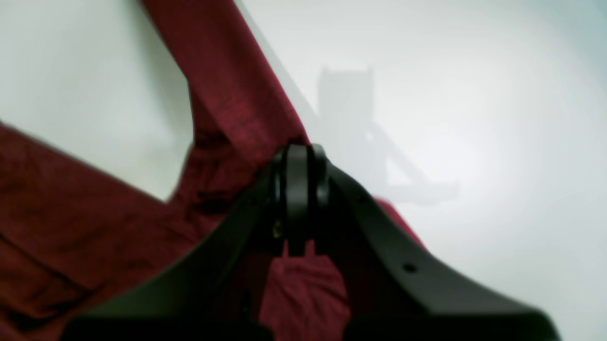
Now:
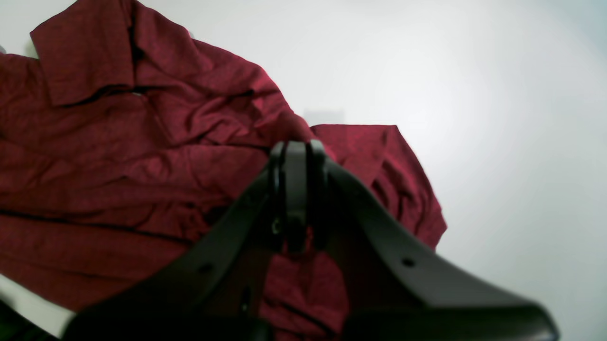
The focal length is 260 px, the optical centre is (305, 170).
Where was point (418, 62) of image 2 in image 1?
[501, 202]
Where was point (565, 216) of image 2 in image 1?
out of view
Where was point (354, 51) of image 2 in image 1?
[424, 180]
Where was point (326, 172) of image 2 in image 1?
on the gripper
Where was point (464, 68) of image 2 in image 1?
[555, 213]
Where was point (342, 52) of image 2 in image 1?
[409, 181]
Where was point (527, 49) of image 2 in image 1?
out of view
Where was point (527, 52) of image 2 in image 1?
out of view
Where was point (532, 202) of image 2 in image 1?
out of view
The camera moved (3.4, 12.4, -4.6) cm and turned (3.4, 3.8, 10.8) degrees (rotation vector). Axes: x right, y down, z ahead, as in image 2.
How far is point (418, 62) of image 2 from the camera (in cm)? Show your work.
Same point in image 1: (501, 202)
Lens distortion: small
With the camera's turn undone = (501, 202) rotated by (-3.4, -3.8, -10.8) degrees = (480, 182)
Parallax in y = 182 − 62 = 120 px
Pixels from centre = 182 − 170 = 12 px
Depth = (focal length × move down − pixels from centre × move ahead) ÷ parallax = (260 × 12.4 − 12 × (-4.6)) ÷ 120 = (3224 − (-55.2)) ÷ 120 = 3279.2 ÷ 120 = 27.3 cm
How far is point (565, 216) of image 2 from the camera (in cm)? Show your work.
Same point in image 1: out of view, so can't triangulate
Estimated depth ≈ 31.2 cm
